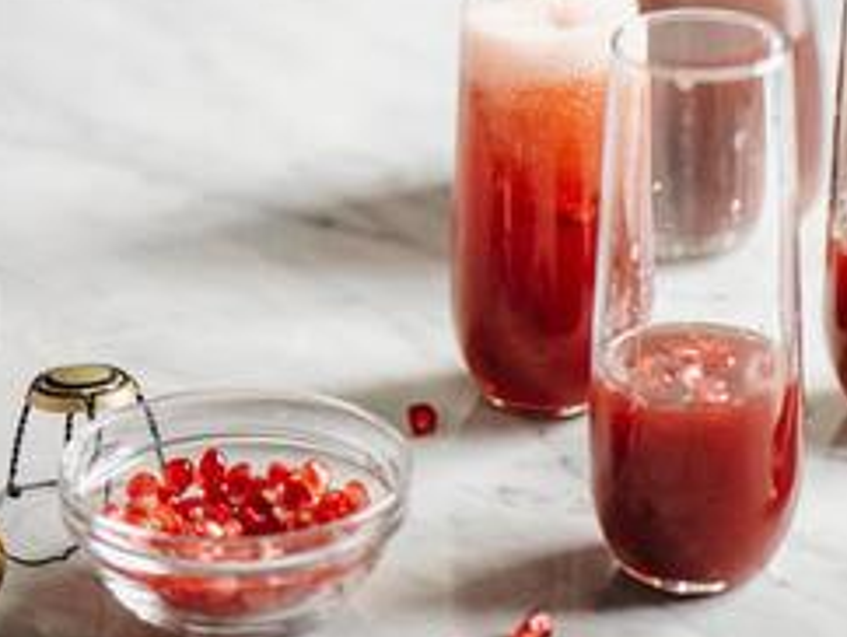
width across the stemless champagne flute near (694, 306) - 1.8 inches
object length the stemless champagne flute near (694, 306) - 5.4 inches
